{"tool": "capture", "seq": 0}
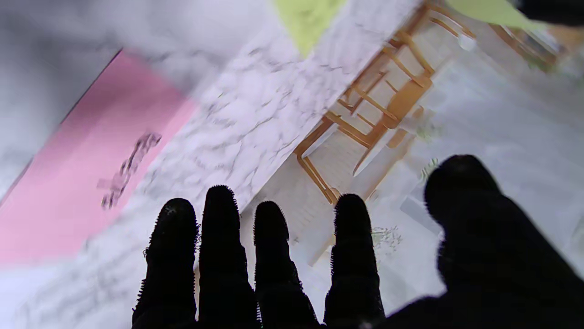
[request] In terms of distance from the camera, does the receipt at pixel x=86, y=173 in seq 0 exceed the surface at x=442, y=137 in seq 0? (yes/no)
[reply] no
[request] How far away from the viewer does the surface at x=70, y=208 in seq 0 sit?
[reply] about 175 mm
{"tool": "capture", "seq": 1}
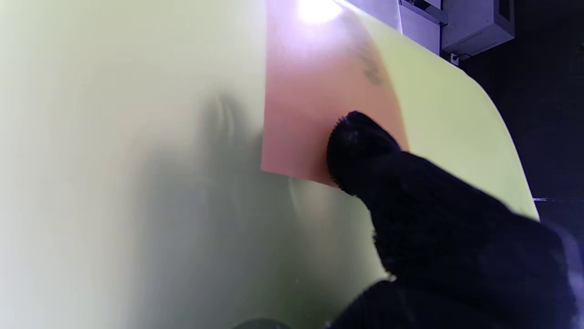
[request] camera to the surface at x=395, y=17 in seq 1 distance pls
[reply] about 1049 mm
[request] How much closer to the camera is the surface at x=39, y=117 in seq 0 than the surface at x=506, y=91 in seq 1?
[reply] 1858 mm
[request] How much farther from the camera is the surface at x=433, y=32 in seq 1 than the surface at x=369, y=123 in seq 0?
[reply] 1301 mm
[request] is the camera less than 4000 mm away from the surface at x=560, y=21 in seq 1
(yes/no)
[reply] yes
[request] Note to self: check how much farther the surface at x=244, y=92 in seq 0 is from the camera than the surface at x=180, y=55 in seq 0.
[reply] about 83 mm
